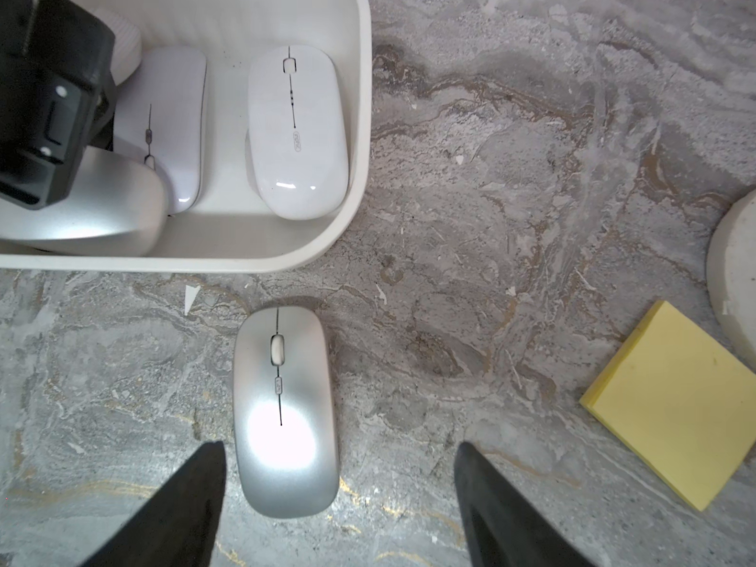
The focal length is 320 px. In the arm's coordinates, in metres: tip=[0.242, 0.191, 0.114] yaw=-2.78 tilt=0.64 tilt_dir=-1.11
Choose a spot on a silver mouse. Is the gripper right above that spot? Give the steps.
Silver mouse: pixel (283, 414)
Spot straight below the gripper: (354, 395)
Error right in the picture ~ -0.037 m
Error up in the picture ~ -0.006 m
Picture right, in the arm's axes = (cos(yaw), sin(yaw)) = (cos(-2.78), sin(-2.78)) = (-0.935, -0.354)
Picture up, in the arm's axes = (-sin(yaw), cos(yaw)) = (0.354, -0.935)
Move = error right * picture right + error up * picture up = -0.037 * (-0.935, -0.354) + (-0.006) * (0.354, -0.935) = (0.032, 0.019) m
Target = tip + move = (0.242, 0.191) + (0.032, 0.019) = (0.274, 0.210) m
Length of the move = sqrt(0.032**2 + 0.019**2) = 0.037 m
Lined up (within 0.02 m)? 0.037 >= 0.02, so no
